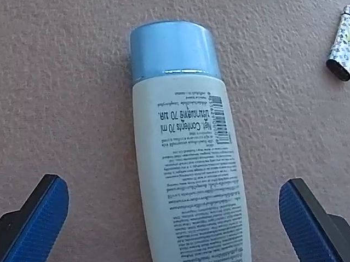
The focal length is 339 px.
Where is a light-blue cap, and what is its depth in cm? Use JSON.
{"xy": [175, 51], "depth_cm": 15.3}
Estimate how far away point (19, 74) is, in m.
0.150
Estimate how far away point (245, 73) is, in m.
0.199
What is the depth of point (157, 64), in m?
0.150
